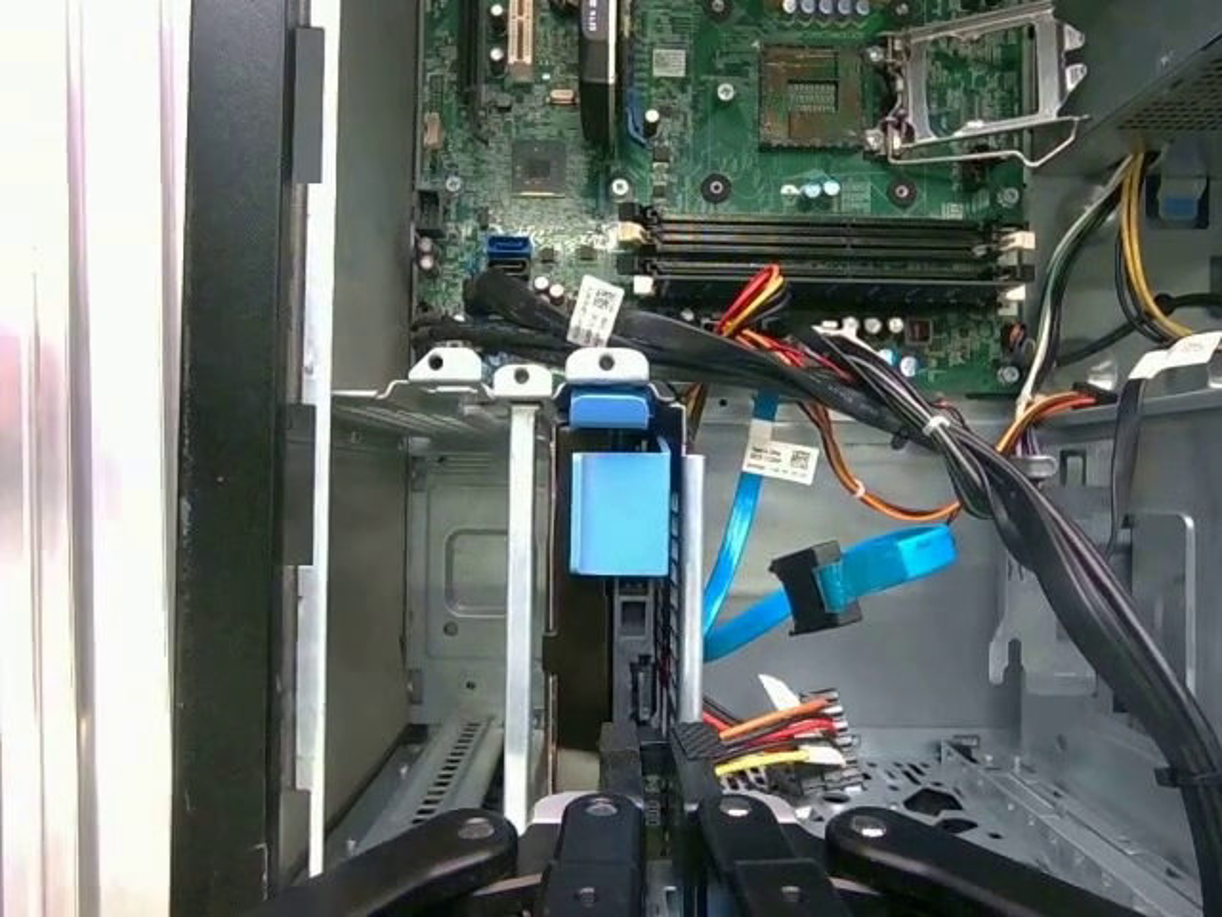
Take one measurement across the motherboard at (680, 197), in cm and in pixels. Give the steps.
Real size ≈ 24.2 cm
Edges: (417, 197), (1024, 197)
Size in pixels = 1024 − 417 = 607 px
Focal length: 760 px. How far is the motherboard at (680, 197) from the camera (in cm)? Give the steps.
Depth = focal length × real size / size in pixels = 760 × 24.2 / 607 = 30.3 cm
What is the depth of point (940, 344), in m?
0.30
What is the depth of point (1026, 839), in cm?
24.1
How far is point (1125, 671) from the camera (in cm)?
19.1
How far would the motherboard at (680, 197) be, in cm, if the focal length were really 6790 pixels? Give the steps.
Depth = focal length × real size / size in pixels = 6790 × 24.2 / 607 = 270.7 cm
